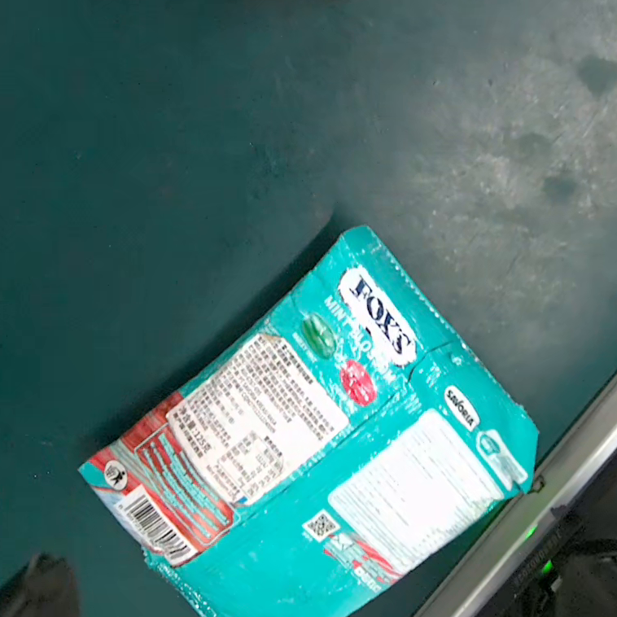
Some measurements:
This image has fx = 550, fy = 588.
Operator: What is the camera-relative position of the teal packet, in cm, with the axes x right, y down, z forward?
Robot: [1.1, 6.0, 22.0]
